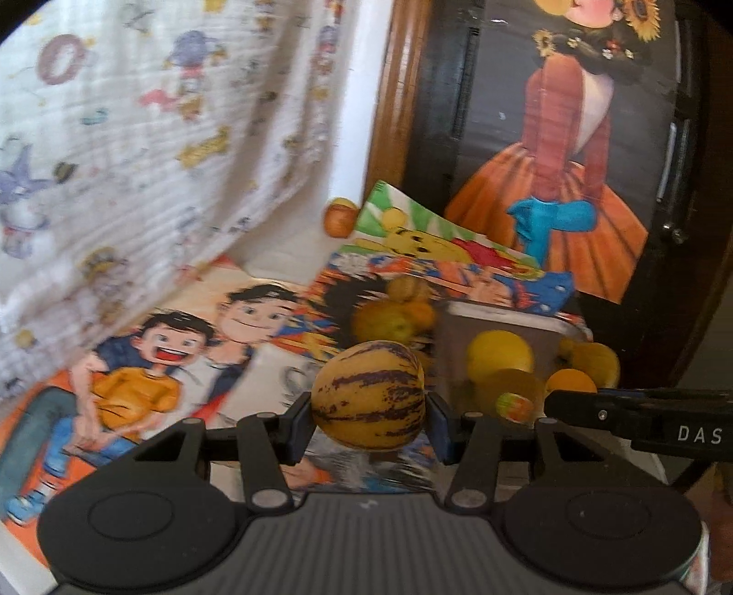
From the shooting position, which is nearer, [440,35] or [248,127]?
[248,127]

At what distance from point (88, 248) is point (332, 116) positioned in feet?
1.75

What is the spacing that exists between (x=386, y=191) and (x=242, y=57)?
43.5 centimetres

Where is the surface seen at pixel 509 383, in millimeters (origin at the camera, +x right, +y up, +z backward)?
(102, -48, -227)

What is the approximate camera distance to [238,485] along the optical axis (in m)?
0.17

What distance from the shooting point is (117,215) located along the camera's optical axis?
189 mm

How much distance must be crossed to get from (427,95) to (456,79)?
9.2 centimetres

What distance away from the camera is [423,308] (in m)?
0.35

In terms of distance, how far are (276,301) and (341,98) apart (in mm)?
469

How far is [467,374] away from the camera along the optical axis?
284 millimetres

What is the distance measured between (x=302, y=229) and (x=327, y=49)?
321 mm

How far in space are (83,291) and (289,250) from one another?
353 mm

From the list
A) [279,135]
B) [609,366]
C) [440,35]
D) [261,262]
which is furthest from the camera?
[440,35]

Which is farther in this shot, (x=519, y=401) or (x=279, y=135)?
(x=279, y=135)

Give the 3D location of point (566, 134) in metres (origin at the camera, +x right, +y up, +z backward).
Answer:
(0.506, 0.469, -0.669)

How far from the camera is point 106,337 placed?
218 millimetres

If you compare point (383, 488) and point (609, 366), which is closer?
point (383, 488)

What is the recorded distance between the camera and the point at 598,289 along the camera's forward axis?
32.62 inches

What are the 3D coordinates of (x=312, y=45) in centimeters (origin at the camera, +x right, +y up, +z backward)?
(-7.9, 38.1, -35.6)

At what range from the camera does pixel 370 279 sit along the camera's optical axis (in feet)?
1.51

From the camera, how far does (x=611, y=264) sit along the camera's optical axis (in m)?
0.78

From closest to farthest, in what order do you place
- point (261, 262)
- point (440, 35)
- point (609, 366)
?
point (609, 366) → point (261, 262) → point (440, 35)

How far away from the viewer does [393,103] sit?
0.56 metres
